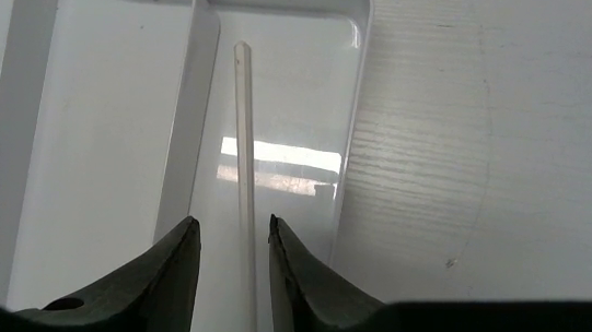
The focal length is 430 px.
The white tray near column 58, row 143: still ahead of the fingertips after they advance 20cm in the direction they face? Return a boolean.
Answer:
False
You're trying to reach the white tray near column 58, row 143. Move left or right?
Answer:
Left
